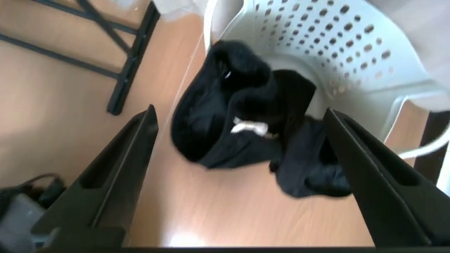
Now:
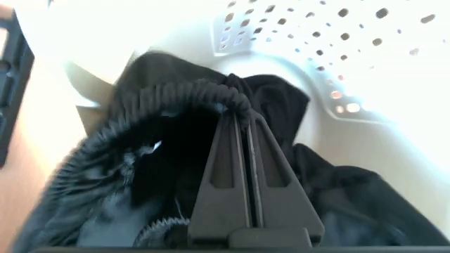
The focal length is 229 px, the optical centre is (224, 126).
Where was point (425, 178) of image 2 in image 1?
[376, 125]
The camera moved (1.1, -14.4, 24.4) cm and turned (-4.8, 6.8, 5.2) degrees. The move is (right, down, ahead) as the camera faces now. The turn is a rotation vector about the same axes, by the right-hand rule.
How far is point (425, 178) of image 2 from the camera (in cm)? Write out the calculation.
Same point in image 1: (376, 125)
Lens distortion: small
Without the rotation = (376, 125) rotated by (4.8, -6.8, -5.2) degrees = (339, 95)
Shift in x = 339 - 425 = -86 px
Pixels from centre = 339 - 224 = 115 px
Depth = (focal length * move right - pixels from centre * move ahead) / shift = (229 * 1.1 - 115 * 24.4) / (-86) = (251.9 - 2806) / (-86) = -2554.1 / (-86) = 29.7 cm
